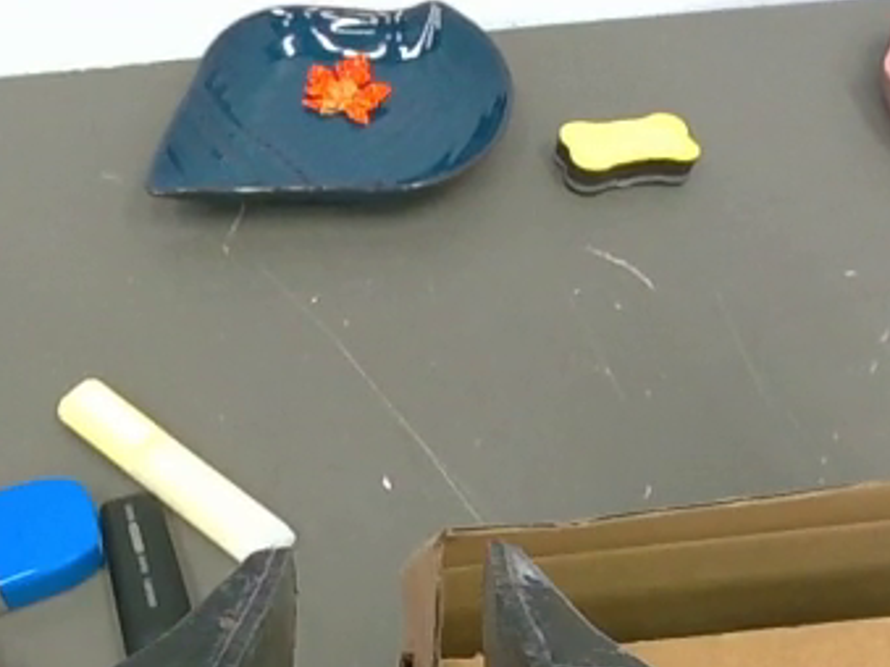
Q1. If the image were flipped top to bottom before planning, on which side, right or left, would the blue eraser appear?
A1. Left.

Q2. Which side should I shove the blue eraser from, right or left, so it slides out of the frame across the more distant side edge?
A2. Left.

